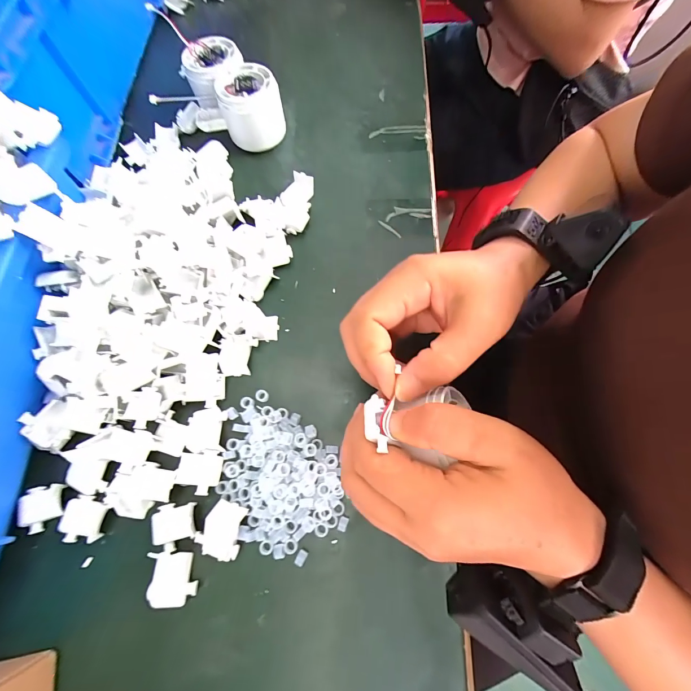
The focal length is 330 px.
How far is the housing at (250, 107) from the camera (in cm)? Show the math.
Opposite edges: (236, 65), (269, 150)
Real size ≈ 8.9 cm
Size in pixels = √((269 − 236)² + (150 − 65)²) = 91 px
Distance = focal length × real size / size in pixels = 330 × 8.9 / 91 = 32.3 cm
